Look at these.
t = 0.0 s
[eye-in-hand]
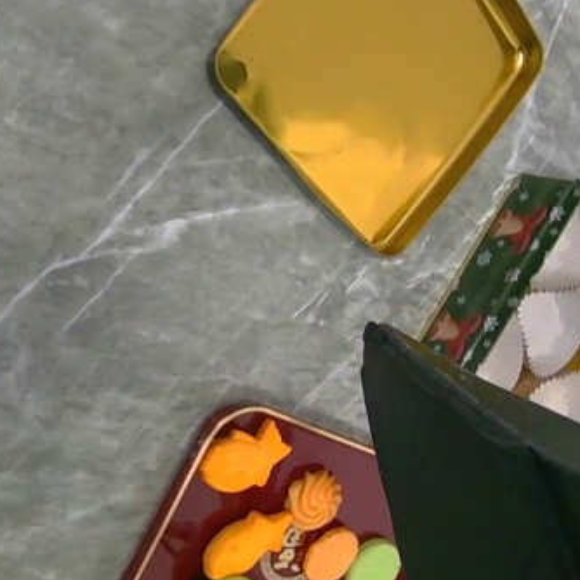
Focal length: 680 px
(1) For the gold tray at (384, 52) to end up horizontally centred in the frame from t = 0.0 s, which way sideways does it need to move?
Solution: left
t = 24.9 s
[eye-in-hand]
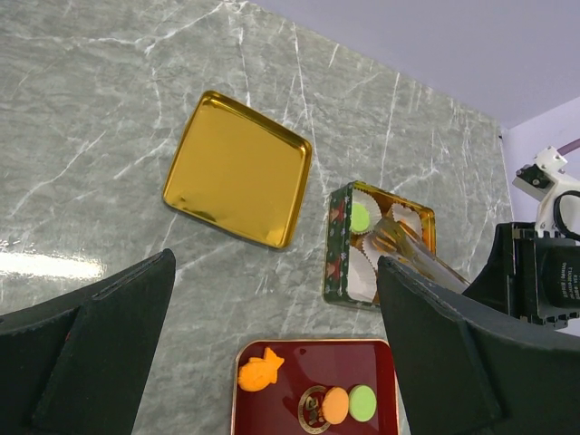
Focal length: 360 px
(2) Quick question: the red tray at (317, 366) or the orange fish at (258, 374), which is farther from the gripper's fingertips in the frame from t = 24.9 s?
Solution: the red tray
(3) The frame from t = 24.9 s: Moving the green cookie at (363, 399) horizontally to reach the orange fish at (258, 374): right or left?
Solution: left
